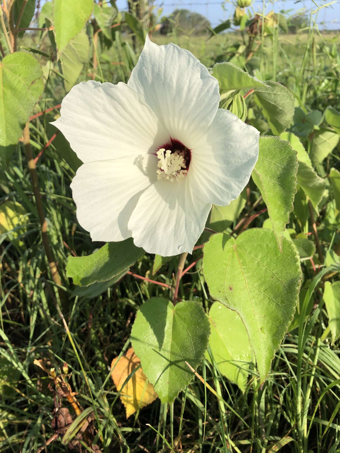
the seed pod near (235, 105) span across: 18 mm
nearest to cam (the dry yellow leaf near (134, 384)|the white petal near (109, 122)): the white petal
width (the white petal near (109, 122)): 56 mm
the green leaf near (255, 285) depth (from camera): 354 mm
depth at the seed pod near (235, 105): 344 mm
